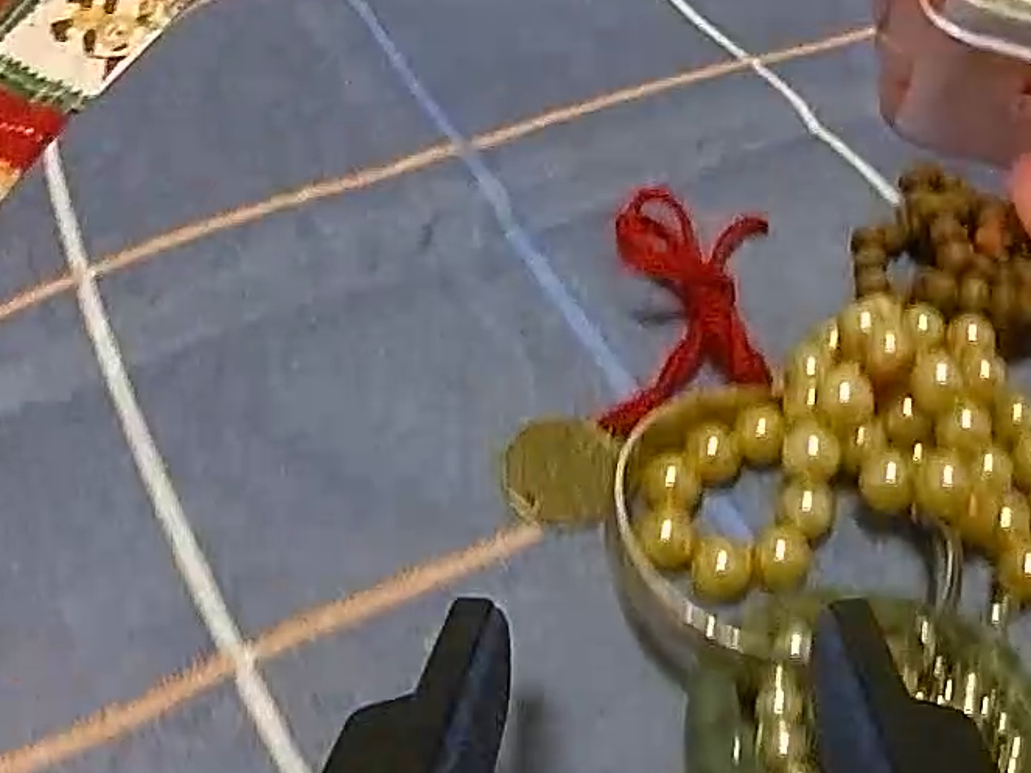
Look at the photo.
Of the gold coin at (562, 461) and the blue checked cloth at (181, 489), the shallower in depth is the blue checked cloth.
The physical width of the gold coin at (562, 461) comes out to 2.1 centimetres.
